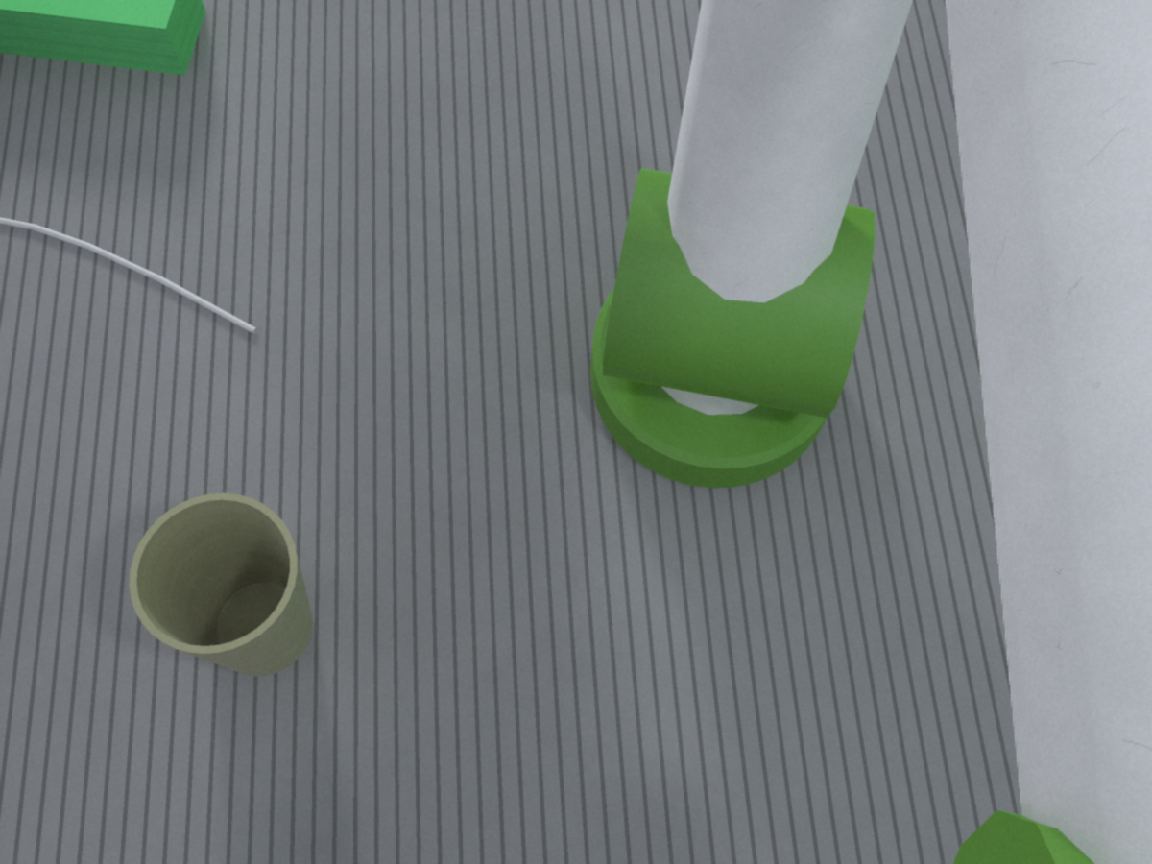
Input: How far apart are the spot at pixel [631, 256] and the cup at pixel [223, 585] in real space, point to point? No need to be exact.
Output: 246 millimeters
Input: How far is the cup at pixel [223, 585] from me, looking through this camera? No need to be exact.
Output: 574 millimeters
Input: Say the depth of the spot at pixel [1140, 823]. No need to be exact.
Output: 192 millimeters
